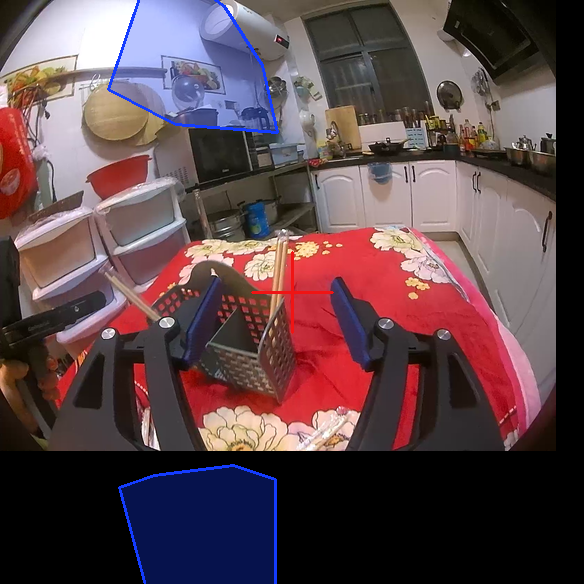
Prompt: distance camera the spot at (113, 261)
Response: 0.592 m.

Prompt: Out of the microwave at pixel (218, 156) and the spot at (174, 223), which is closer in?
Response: The spot at (174, 223).

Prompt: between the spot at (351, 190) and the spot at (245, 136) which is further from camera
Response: The spot at (351, 190).

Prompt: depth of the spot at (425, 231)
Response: 1.456 m.

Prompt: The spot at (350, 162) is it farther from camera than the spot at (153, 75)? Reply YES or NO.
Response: YES.

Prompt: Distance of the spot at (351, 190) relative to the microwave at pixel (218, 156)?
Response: 1.139 m.

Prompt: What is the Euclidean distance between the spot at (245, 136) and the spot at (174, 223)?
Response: 0.644 m.

